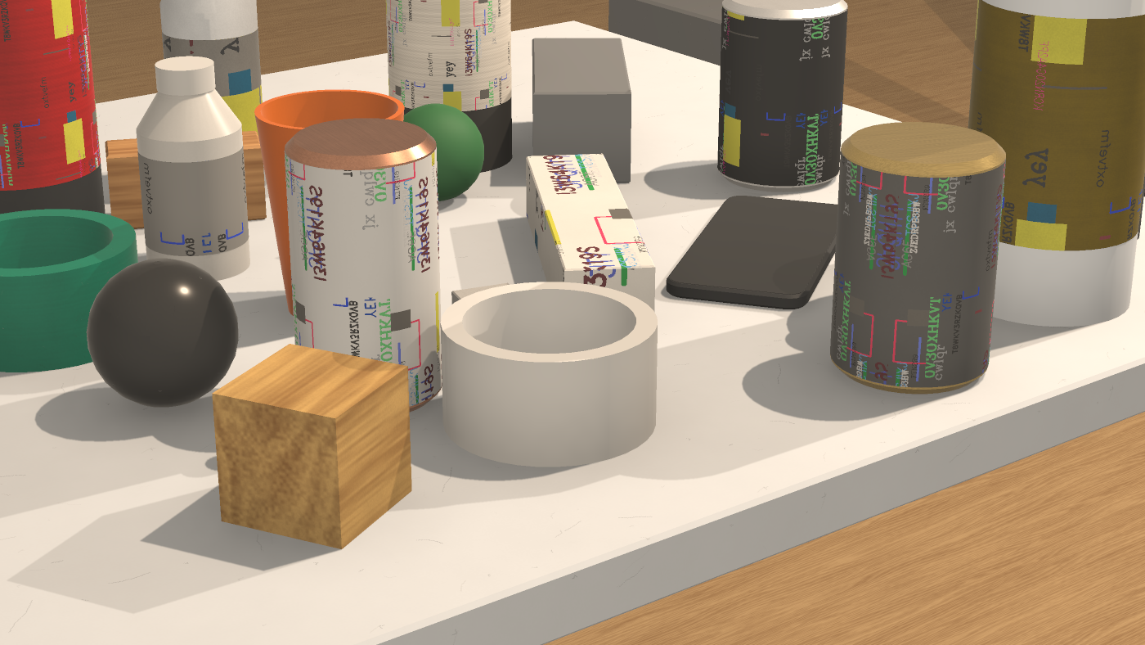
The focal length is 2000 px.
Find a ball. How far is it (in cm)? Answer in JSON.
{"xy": [162, 332], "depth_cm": 86.2}
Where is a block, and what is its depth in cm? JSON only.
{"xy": [313, 444], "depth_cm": 76.4}
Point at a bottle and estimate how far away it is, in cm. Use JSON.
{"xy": [193, 171], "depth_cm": 102.5}
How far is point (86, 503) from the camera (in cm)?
81.2
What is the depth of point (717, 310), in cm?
101.2
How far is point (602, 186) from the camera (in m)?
1.08
